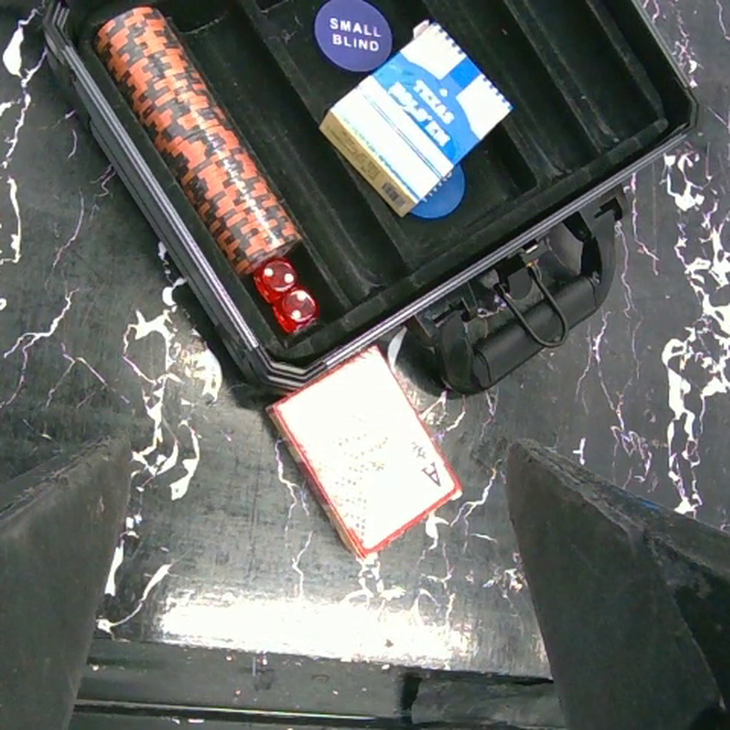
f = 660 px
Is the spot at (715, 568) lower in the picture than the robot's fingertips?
Yes.
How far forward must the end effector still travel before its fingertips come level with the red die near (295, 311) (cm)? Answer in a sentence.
To be level with the red die near (295, 311), the gripper must still advance 15 cm.
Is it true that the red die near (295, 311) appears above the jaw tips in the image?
Yes.
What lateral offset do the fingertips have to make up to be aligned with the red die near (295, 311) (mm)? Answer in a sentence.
The TCP must translate sideways to align with the red die near (295, 311), by 13 mm to the left.
